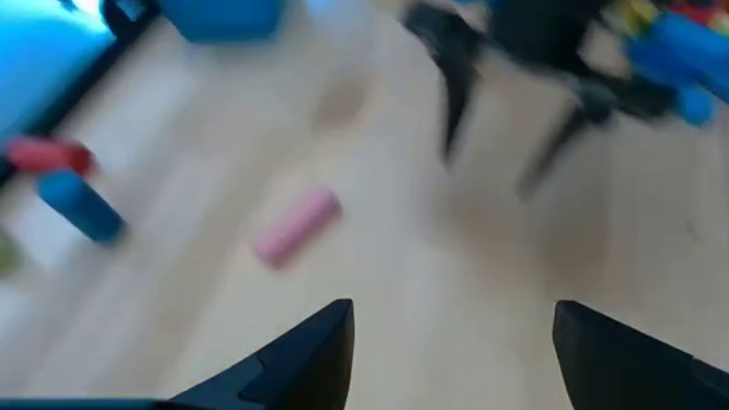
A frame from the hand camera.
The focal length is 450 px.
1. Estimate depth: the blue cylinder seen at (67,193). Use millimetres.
Close to 324 mm.
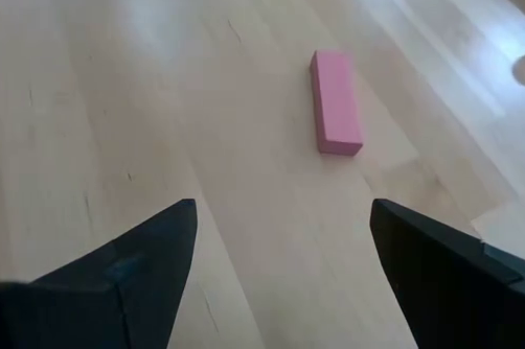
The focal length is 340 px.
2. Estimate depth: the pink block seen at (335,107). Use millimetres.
Close to 212 mm.
